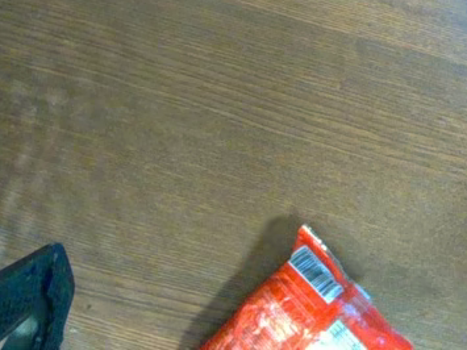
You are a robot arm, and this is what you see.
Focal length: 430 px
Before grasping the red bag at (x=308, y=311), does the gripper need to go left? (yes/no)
no
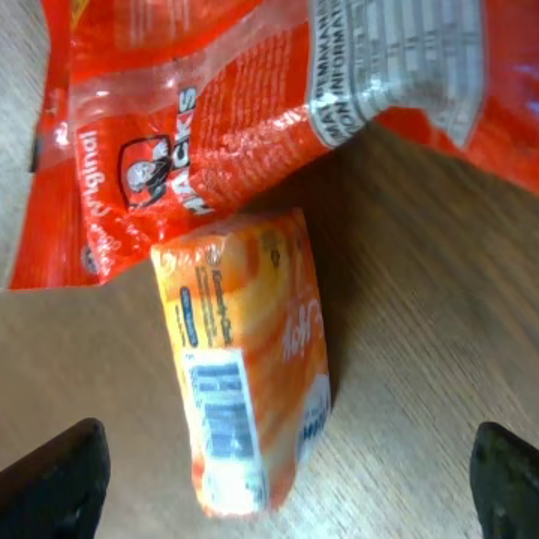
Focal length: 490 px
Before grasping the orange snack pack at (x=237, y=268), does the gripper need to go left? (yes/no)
yes
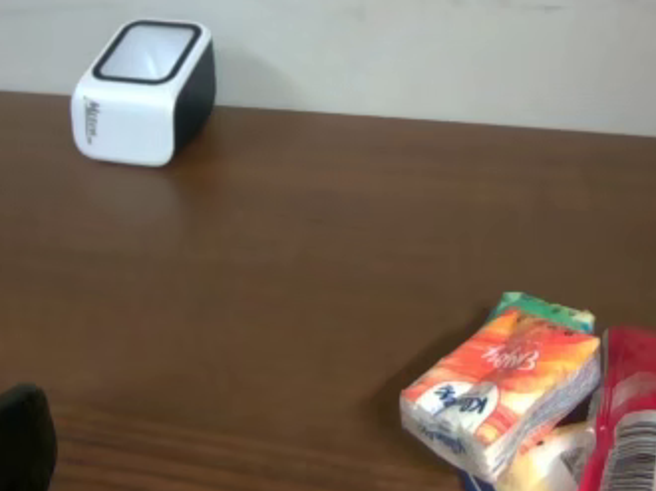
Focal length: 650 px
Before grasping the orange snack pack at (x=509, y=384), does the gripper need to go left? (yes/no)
no
